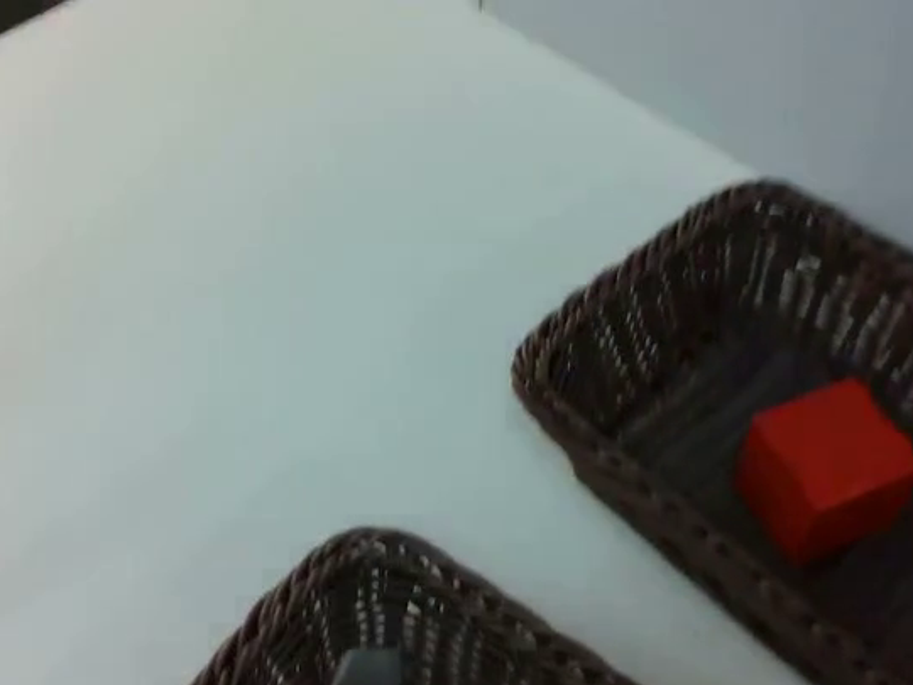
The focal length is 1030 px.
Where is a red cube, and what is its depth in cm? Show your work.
Location: (829, 465)
Opposite edges: (795, 400), (863, 536)
Apparent span = sqrt((863 - 795)^2 + (536 - 400)^2) = 152 px
Real span: about 6.7 cm
Depth = focal length * real span / apparent span = 1030 * 6.7 / 152 = 45.4 cm
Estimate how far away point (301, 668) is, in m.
0.418
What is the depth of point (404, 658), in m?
0.432
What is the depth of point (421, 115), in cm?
65.9
